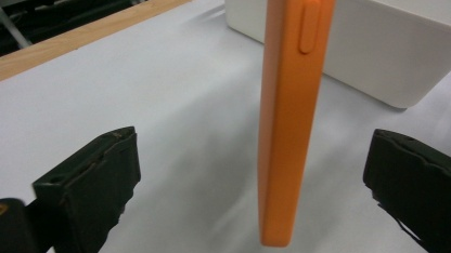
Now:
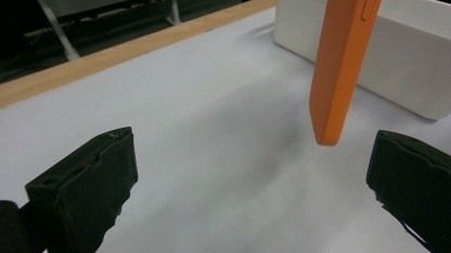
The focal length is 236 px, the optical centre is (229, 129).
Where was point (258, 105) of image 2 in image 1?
[205, 105]
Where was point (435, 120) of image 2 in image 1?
[404, 109]
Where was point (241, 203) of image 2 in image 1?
[175, 236]
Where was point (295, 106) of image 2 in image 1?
[248, 103]
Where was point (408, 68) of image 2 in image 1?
[372, 51]
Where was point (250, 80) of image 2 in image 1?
[198, 74]
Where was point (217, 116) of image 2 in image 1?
[154, 122]
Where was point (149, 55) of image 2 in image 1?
[79, 51]
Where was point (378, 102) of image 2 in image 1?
[344, 90]
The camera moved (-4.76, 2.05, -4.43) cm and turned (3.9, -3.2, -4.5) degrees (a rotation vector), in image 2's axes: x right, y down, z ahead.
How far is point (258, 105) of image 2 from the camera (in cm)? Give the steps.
Match in image 1: (205, 105)
Lens distortion: small
Without the rotation = (205, 105) rotated by (-3.9, 3.2, 4.5) degrees = (220, 120)
Disparity in x = 220 - 258 = -38 px
Pixels from centre = 220 - 229 = -9 px
Depth = (focal length * move right - pixels from centre * move ahead) / disparity = (236 * (-4.76) - (-9) * (-4.43)) / (-38) = (-1123.36 - 39.87) / (-38) = -1163.23 / (-38) = 30.6 cm
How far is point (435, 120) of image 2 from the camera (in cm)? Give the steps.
Match in image 1: (404, 109)
Lens distortion: small
Without the rotation = (404, 109) rotated by (-3.9, 3.2, 4.5) degrees = (425, 139)
Disparity in y = 139 - 120 = 19 px
Pixels from centre = 139 - 129 = 10 px
Depth = (focal length * move down - pixels from centre * move ahead) / disparity = (236 * 2.05 - 10 * (-4.43)) / 19 = (483.8 - (-44.3)) / 19 = 528.1 / 19 = 27.8 cm
